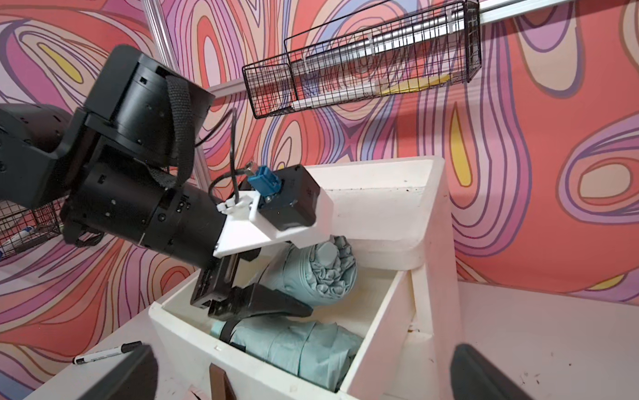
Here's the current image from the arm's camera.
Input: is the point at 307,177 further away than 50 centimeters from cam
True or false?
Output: false
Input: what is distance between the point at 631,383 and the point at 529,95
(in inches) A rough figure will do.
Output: I'd say 15 inches.
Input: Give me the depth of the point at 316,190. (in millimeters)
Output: It's roughly 230 millimeters from the lens.
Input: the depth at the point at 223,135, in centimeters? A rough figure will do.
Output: Its depth is about 90 centimeters.
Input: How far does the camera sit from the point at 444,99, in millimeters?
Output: About 582 millimeters from the camera.
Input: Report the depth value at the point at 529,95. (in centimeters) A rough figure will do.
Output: Roughly 51 centimeters from the viewpoint.
